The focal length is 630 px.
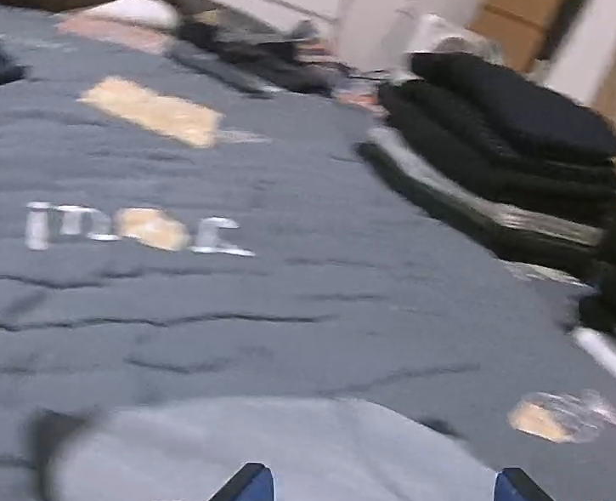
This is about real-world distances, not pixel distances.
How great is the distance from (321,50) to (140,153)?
128.4 centimetres

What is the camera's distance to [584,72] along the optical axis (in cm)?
187.3

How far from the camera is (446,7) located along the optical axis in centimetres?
217.2

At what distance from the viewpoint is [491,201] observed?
0.805 meters

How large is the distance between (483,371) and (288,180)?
373 millimetres

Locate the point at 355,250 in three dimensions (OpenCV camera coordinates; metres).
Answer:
(0.048, 0.000, 0.652)

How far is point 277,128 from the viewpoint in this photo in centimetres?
101.9

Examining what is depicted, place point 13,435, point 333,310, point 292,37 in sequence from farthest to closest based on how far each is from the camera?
point 292,37, point 333,310, point 13,435

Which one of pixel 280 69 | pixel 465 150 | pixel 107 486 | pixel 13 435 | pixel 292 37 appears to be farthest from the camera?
pixel 292 37

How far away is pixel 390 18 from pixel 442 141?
4.556 ft

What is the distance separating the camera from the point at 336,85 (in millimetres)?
1644

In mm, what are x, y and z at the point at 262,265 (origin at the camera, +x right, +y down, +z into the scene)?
(-40, 13, 555)

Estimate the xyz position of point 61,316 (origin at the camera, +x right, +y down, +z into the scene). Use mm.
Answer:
(-158, 39, 385)

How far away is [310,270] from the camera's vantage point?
578 mm

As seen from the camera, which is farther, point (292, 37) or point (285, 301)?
point (292, 37)

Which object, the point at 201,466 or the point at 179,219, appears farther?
the point at 179,219

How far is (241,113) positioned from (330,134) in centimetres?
16.9

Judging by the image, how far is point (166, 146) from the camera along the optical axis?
75.5cm

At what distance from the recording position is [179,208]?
1.944 ft

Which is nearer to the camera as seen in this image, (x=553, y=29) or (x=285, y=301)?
(x=285, y=301)

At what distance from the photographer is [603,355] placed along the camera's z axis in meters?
0.623

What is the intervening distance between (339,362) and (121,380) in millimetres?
173

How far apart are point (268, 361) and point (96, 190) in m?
0.251
